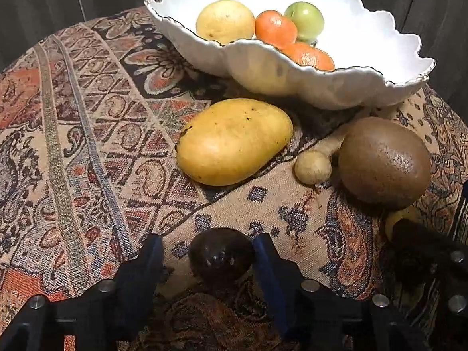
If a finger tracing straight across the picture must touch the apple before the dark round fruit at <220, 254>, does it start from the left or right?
right
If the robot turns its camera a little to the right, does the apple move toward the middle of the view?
yes
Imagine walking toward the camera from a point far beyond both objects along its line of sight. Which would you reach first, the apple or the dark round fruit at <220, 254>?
the apple
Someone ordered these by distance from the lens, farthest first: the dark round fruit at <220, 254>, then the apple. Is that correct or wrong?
wrong
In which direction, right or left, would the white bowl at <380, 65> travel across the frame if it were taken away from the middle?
right
